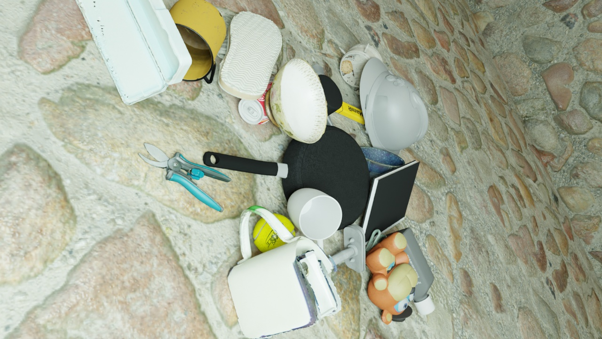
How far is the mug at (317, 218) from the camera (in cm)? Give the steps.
Edge pixels: (290, 195), (337, 229)
True size ≈ 9.5 cm
Size in the image = √((337 − 290)² + (229 − 195)²) = 58 px
Focal length ≈ 430 px
Distance = focal length × true size ÷ size in the image = 430 × 9.5 ÷ 58 = 70.4 cm
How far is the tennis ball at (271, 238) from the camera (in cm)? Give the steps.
Edge pixels: (253, 242), (294, 226)
True size ≈ 6.8 cm
Size in the image = √((294 − 253)² + (242 − 226)²) = 44 px
Distance = focal length × true size ÷ size in the image = 430 × 6.8 ÷ 44 = 66.5 cm
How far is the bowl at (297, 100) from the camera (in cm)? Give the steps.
Edge pixels: (298, 58), (298, 141)
True size ≈ 14.2 cm
Size in the image = 141 − 58 = 83 px
Distance = focal length × true size ÷ size in the image = 430 × 14.2 ÷ 83 = 73.6 cm
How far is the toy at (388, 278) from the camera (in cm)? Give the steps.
Edge pixels: (378, 243), (403, 320)
True size ≈ 15.4 cm
Size in the image = √((403 − 378)² + (320 − 243)²) = 81 px
Distance = focal length × true size ÷ size in the image = 430 × 15.4 ÷ 81 = 81.8 cm
